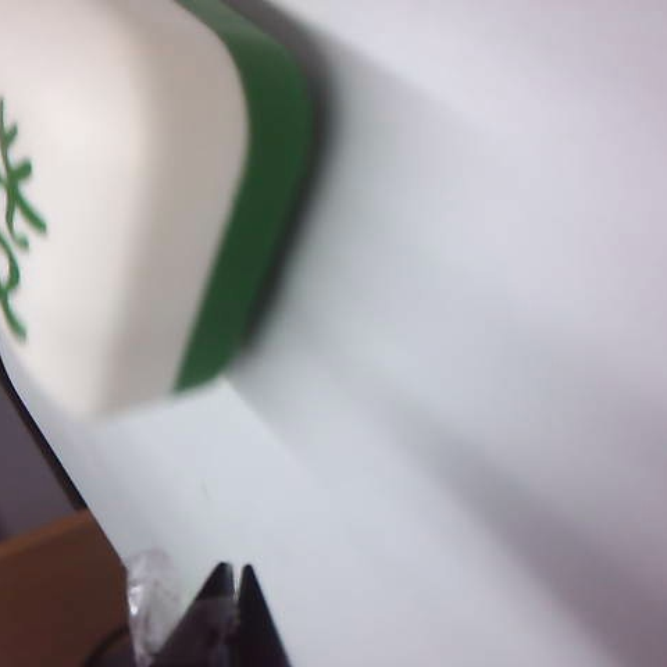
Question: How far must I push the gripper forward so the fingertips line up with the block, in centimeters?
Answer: About 5.4 cm along the axis.

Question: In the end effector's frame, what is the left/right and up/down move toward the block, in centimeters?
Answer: About 2.5 cm left and 4.4 cm up.

